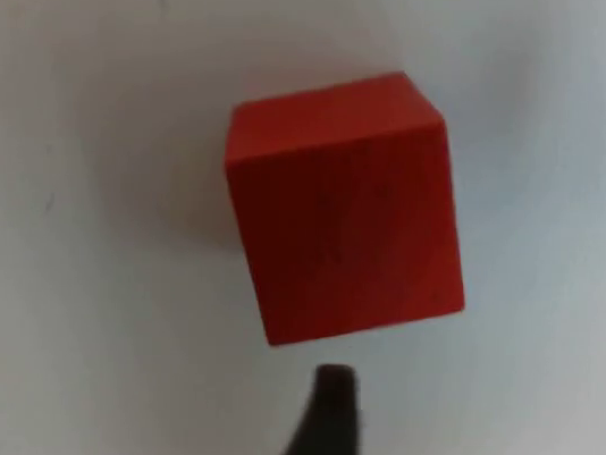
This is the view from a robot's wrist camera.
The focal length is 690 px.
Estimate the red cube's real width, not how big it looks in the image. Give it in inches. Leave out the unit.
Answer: 1.9
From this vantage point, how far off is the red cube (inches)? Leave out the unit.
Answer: 6.0
